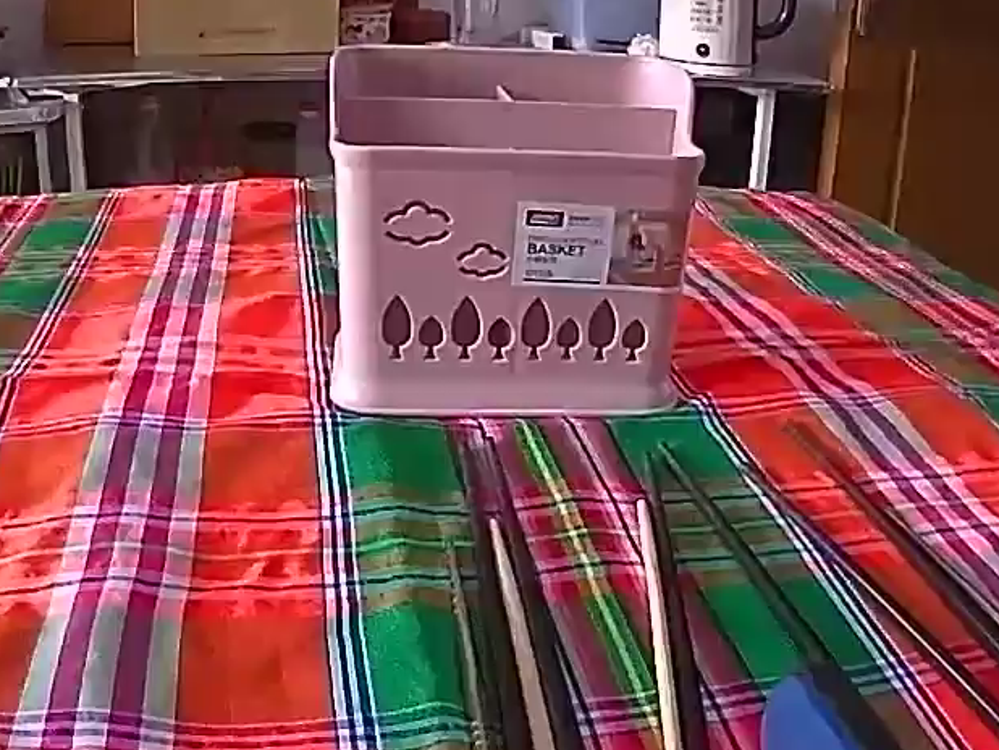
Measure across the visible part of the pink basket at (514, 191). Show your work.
True size ≈ 13.8 cm
Edges: (338, 231), (687, 231)
Size in pixels = 687 - 338 = 349 px
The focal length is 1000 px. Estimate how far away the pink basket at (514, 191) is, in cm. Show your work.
Depth = focal length * true size / size in pixels = 1000 * 13.8 / 349 = 39.5 cm
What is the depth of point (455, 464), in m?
0.365
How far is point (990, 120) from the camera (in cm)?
146.1
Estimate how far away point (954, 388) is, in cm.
42.3
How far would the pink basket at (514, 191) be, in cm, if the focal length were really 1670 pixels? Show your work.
Depth = focal length * true size / size in pixels = 1670 * 13.8 / 349 = 66.0 cm
